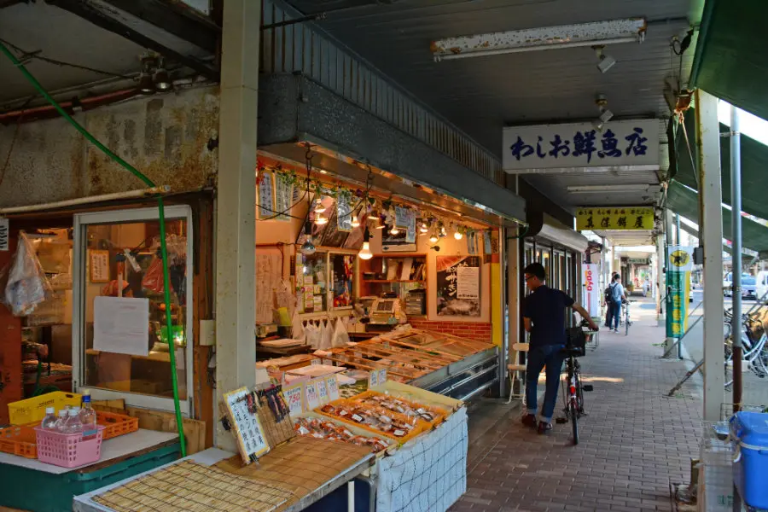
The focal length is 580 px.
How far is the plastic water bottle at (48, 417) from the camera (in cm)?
360.2
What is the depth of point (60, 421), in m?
3.586
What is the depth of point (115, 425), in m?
4.164
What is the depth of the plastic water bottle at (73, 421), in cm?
356.6
